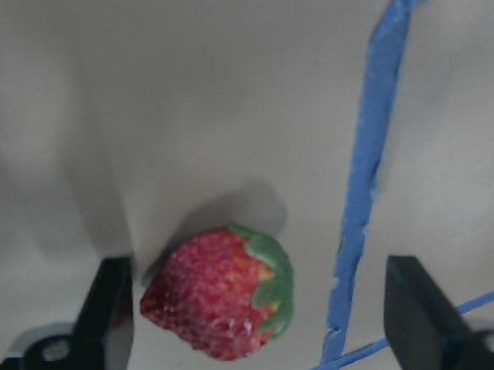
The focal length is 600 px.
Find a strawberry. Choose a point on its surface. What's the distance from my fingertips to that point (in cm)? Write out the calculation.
Where the fingertips would meet: pixel (259, 284), depth ≈ 15.9 cm
Strawberry: pixel (222, 290), depth ≈ 13.6 cm
Forward = object depth - fingertip depth = 13.6 - 15.9 = -2.3 cm
Right of the fingertips ≈ -1.0 cm
Down from the fingertips ≈ -0.4 cm
Total distance = √(forward² + right² + down²) = √((-2.3)² + (-1.0)² + (-0.4)²) = 2.5 cm
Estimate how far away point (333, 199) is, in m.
0.167
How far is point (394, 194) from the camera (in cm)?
17.7
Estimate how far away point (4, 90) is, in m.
0.106
